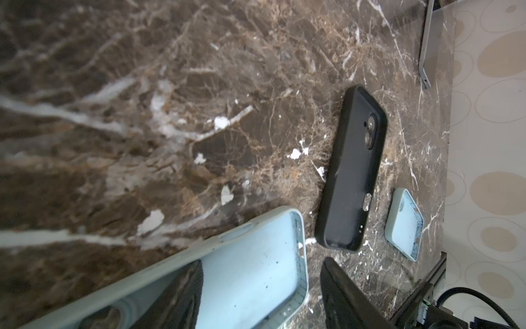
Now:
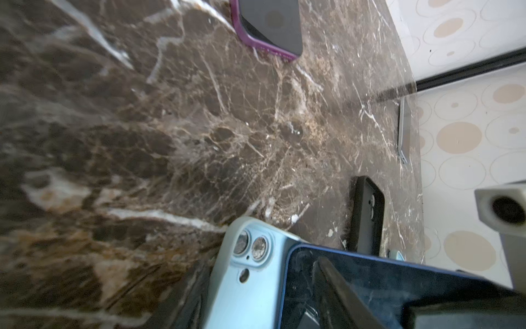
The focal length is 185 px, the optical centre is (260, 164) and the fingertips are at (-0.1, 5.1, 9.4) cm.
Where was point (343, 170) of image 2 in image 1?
[321, 73]
